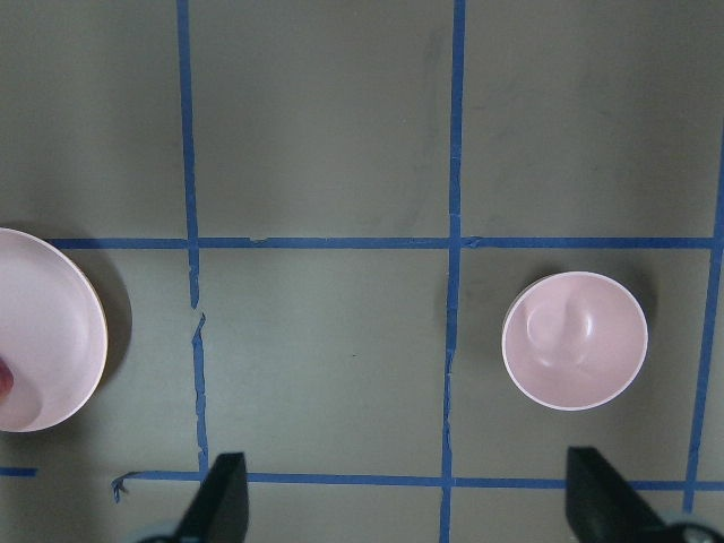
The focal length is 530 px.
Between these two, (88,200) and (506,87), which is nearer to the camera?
(506,87)

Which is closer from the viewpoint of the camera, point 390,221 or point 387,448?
point 390,221

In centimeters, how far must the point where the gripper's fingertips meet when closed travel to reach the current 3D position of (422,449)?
37.6

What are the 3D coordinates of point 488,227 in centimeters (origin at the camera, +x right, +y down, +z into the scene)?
(11.4, -4.2, 47.9)

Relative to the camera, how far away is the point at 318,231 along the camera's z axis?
486 mm

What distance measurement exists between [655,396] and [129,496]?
531 millimetres

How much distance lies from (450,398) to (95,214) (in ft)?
1.246

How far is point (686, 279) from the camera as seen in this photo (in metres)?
0.479

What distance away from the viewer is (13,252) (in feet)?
1.612

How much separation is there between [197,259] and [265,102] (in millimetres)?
158

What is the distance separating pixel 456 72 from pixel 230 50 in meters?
0.201

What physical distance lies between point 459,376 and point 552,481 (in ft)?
0.467

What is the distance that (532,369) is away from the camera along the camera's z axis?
0.480 m

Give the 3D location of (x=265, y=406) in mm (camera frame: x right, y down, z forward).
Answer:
(-96, 131, 515)

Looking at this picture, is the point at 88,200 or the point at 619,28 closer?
the point at 619,28

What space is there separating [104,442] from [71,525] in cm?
10.3

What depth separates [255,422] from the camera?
0.518 meters

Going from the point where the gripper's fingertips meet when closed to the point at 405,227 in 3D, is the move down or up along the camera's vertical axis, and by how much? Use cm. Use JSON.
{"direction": "up", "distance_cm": 10.0}

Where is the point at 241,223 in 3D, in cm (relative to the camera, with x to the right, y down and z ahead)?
(-11.3, -4.7, 48.8)

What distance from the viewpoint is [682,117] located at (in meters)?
0.456

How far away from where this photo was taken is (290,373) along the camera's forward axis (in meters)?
0.509

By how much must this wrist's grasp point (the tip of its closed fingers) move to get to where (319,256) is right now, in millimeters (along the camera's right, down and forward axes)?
(-53, -74, 329)

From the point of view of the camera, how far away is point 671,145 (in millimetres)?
460

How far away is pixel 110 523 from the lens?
1.781ft

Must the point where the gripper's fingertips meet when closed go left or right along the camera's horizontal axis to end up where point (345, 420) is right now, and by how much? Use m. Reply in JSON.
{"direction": "left", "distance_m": 0.030}
